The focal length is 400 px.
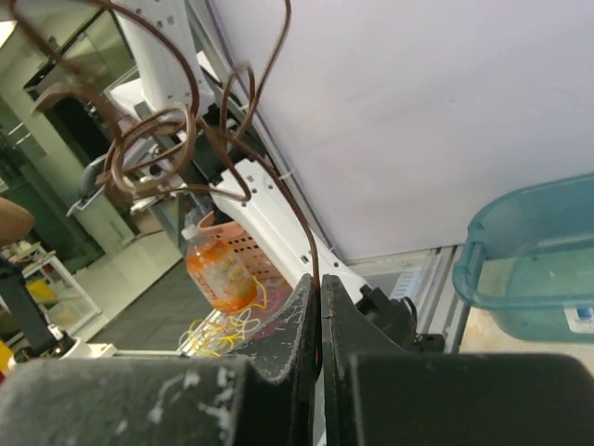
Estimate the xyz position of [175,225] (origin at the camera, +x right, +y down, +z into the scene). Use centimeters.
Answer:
(-103.5, 2.2, 357.3)

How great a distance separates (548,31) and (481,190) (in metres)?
0.231

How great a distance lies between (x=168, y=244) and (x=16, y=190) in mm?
1888

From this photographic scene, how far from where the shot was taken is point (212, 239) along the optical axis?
841mm

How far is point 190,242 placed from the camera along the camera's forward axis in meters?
0.840

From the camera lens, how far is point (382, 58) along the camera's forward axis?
0.564m

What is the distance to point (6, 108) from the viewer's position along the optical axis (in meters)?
5.069

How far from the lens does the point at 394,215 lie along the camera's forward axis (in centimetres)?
70.0

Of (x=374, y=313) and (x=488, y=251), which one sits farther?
(x=488, y=251)

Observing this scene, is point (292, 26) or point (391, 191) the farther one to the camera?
point (391, 191)

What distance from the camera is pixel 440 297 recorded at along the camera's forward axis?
57.7 cm

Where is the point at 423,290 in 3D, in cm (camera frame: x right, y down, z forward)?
(19.8, 10.5, 61.1)

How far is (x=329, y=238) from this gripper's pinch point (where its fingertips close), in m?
0.662

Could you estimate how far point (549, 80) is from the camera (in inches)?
18.48

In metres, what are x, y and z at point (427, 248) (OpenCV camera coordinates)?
(0.235, 0.046, 0.703)

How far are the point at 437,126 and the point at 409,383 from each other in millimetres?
600

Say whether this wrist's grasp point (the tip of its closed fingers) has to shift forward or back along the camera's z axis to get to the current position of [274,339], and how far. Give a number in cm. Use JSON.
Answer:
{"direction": "back", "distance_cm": 6.3}

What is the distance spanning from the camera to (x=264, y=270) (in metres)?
0.881

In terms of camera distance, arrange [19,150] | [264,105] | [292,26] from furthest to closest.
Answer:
[19,150] → [264,105] → [292,26]

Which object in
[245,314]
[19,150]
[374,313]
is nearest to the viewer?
[374,313]

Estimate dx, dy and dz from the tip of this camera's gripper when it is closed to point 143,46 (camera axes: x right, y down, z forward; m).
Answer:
(-0.141, -0.172, 0.207)

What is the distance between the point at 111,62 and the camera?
14.223 feet

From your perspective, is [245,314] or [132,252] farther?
[132,252]

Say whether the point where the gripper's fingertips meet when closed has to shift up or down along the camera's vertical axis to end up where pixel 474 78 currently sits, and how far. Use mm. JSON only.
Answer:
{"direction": "up", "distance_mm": 214}

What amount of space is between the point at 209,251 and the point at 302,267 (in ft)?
1.464

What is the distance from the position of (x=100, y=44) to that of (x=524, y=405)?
505.6 cm

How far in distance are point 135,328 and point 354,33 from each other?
3267mm
